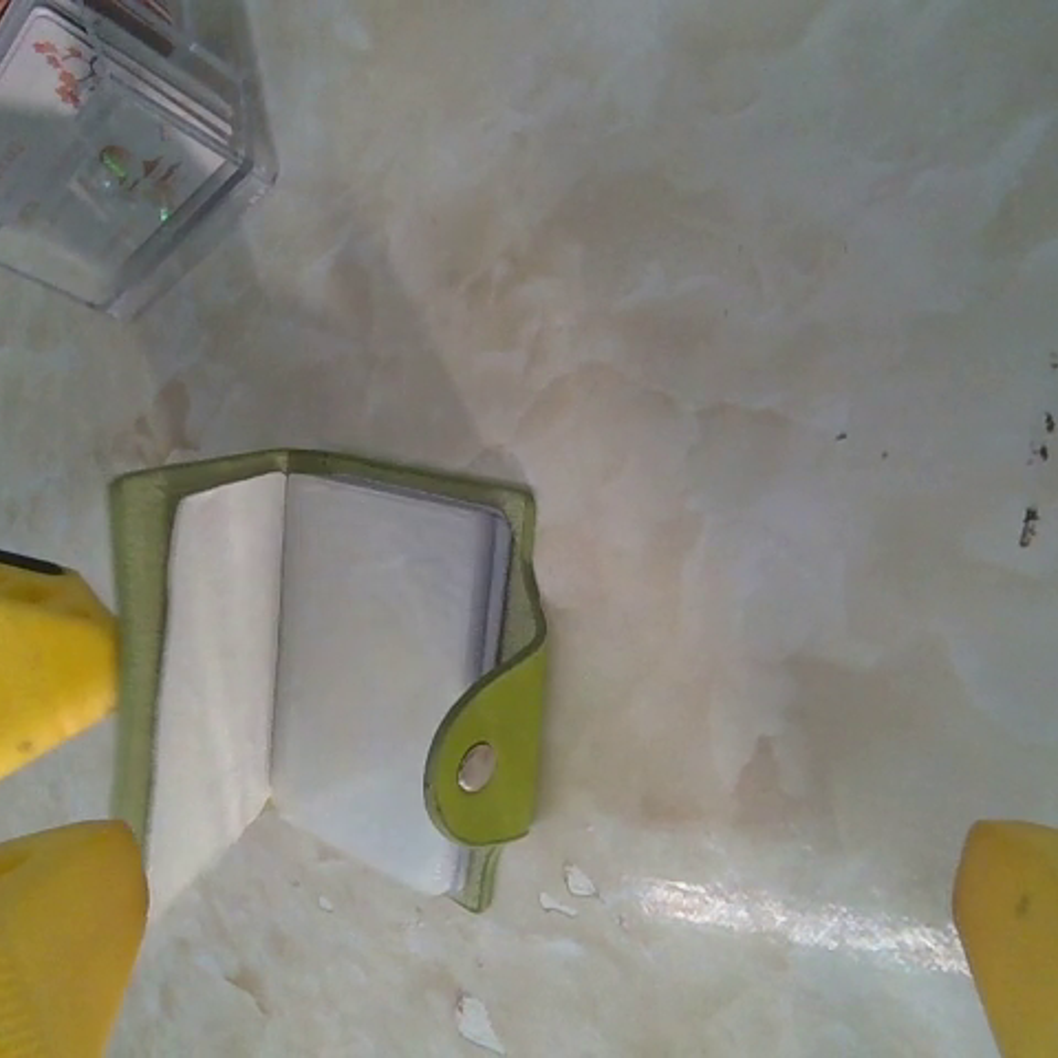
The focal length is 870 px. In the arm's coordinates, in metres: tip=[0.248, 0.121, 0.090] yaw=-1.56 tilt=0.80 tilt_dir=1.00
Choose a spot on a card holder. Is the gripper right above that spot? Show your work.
Card holder: at (333, 622)
Where the gripper would land: (842, 720)
Error right in the picture ~ -0.133 m
Error up in the picture ~ 0.006 m
Picture right, in the arm's axes = (cos(yaw), sin(yaw)) = (cos(-1.56), sin(-1.56)) = (0.011, -1.000)
Picture up, in the arm's axes = (-sin(yaw), cos(yaw)) = (1.000, 0.011)
Move = error right * picture right + error up * picture up = -0.133 * (0.011, -1.000) + 0.006 * (1.000, 0.011) = (0.005, 0.133) m
New position = tip + move = (0.248, 0.121) + (0.005, 0.133) = (0.253, 0.254) m
Distance to move = sqrt(0.005**2 + 0.133**2) = 0.133 m
Lined up (within 0.02 m)? 0.133 >= 0.02, so no
